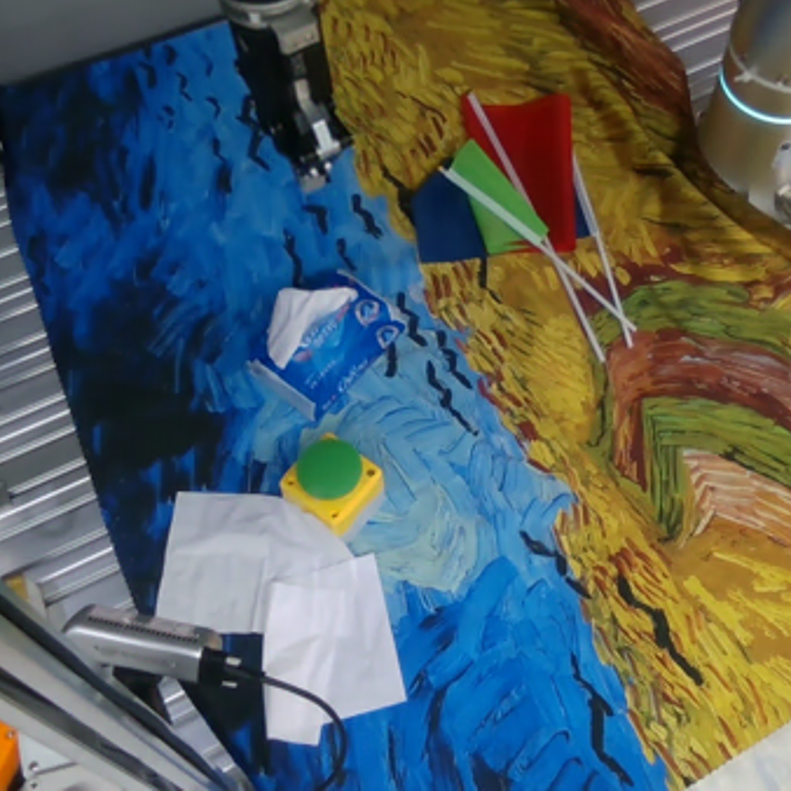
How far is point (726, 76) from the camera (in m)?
1.095
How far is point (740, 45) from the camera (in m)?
1.046
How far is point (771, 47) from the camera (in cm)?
101.2
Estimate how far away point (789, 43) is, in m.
0.996
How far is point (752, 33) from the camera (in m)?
1.021
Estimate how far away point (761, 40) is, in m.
1.015
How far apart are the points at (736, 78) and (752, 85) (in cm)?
2.3
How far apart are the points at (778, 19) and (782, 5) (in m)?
0.016
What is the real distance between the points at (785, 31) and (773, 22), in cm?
1.4
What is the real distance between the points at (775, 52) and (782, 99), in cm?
5.7
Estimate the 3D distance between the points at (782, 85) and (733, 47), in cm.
6.5
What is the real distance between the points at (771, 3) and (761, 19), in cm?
2.2
